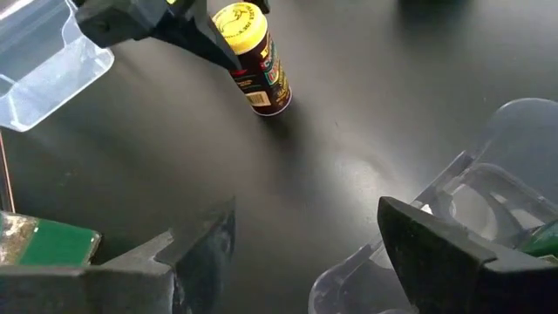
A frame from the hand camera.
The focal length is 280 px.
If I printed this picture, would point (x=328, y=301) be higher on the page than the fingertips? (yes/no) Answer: No
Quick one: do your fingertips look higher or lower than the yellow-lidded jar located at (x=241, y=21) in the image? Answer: Lower
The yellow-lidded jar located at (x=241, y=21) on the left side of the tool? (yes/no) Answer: Yes
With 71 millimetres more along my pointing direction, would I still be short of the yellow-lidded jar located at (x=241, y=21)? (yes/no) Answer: Yes
